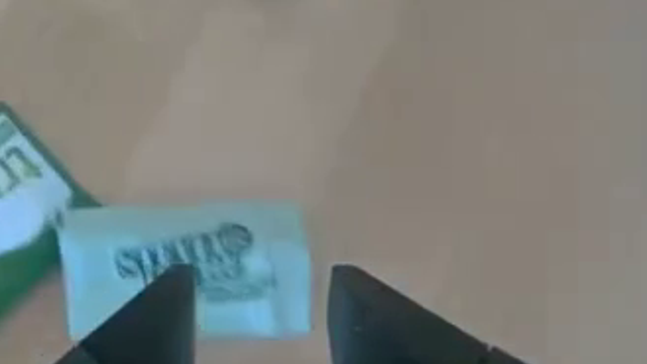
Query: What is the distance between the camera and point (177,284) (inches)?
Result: 3.7 inches
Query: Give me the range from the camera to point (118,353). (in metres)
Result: 0.069 metres
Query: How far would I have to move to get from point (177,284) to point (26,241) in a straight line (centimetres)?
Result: 6.9 centimetres
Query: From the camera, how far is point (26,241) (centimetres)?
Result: 14.3 centimetres
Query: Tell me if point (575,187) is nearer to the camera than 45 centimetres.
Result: yes
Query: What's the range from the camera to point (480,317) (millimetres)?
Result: 179 millimetres
